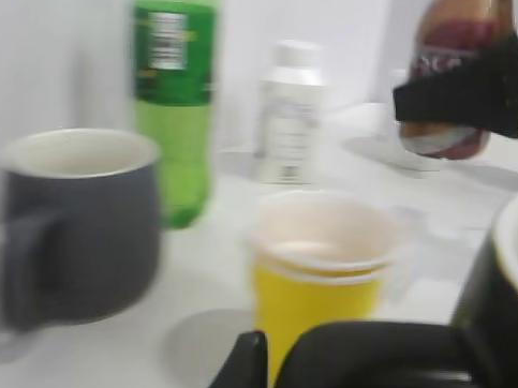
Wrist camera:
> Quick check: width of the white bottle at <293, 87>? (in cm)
5.3
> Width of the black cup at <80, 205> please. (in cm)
8.4
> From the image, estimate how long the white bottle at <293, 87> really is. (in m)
0.122
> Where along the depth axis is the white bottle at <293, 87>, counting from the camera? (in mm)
455
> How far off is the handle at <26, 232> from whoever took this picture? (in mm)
241
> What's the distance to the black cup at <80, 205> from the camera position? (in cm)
26.0
